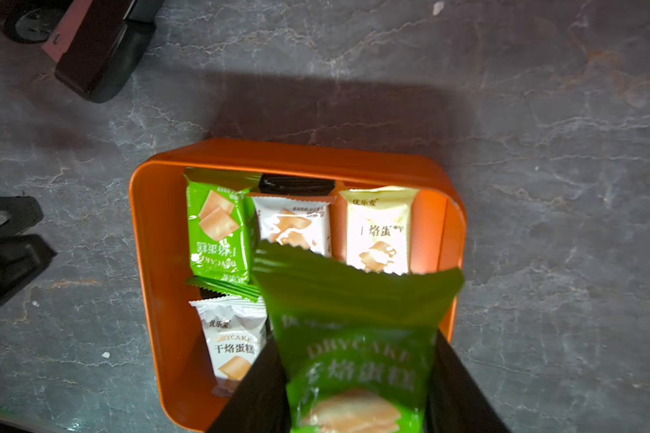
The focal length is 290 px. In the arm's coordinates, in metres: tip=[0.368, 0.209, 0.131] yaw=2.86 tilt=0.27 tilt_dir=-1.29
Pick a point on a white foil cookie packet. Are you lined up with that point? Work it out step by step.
White foil cookie packet: pixel (232, 318)
Going straight down, the gripper lands at: (355, 343)
Gap right in the image ~ -0.104 m
Gap up in the image ~ -0.074 m (measured in the arm's xy plane; from this camera angle, the point appears above the landing spot)
Image right, in the arm's axes = (cos(yaw), sin(yaw)) = (cos(2.86), sin(2.86)) = (-0.961, 0.278)
Image up, in the arm's axes = (-sin(yaw), cos(yaw)) = (-0.278, -0.961)
Move = gap right * image right + gap up * image up = -0.104 * (-0.961, 0.278) + (-0.074) * (-0.278, -0.961) = (0.121, 0.042) m
Goal = tip + move = (0.368, 0.209) + (0.121, 0.042) = (0.489, 0.251) m
Length of the move = sqrt(0.121**2 + 0.042**2) = 0.128 m
Lined up (within 0.02 m)? 0.128 >= 0.02, so no
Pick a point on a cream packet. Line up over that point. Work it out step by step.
Cream packet: pixel (377, 207)
Going straight down, the gripper lands at: (355, 343)
Gap right in the image ~ 0.000 m
Gap up in the image ~ 0.008 m
Image right, in the arm's axes = (cos(yaw), sin(yaw)) = (cos(2.86), sin(2.86)) = (-0.961, 0.278)
Image up, in the arm's axes = (-sin(yaw), cos(yaw)) = (-0.278, -0.961)
Move = gap right * image right + gap up * image up = 0.000 * (-0.961, 0.278) + 0.008 * (-0.278, -0.961) = (-0.002, -0.008) m
Goal = tip + move = (0.368, 0.209) + (-0.002, -0.008) = (0.366, 0.201) m
Length of the move = sqrt((-0.002)**2 + (-0.008)**2) = 0.008 m
Already lined up (within 0.02 m)? 0.008 < 0.02, so yes
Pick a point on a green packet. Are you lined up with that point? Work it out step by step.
Green packet: pixel (223, 229)
Going straight down, the gripper lands at: (355, 343)
Gap right in the image ~ -0.100 m
Gap up in the image ~ -0.006 m (measured in the arm's xy plane; from this camera angle, the point appears above the landing spot)
Image right, in the arm's axes = (cos(yaw), sin(yaw)) = (cos(2.86), sin(2.86)) = (-0.961, 0.278)
Image up, in the arm's axes = (-sin(yaw), cos(yaw)) = (-0.278, -0.961)
Move = gap right * image right + gap up * image up = -0.100 * (-0.961, 0.278) + (-0.006) * (-0.278, -0.961) = (0.098, -0.022) m
Goal = tip + move = (0.368, 0.209) + (0.098, -0.022) = (0.466, 0.187) m
Length of the move = sqrt(0.098**2 + (-0.022)**2) = 0.100 m
Lined up (within 0.02 m)? 0.100 >= 0.02, so no
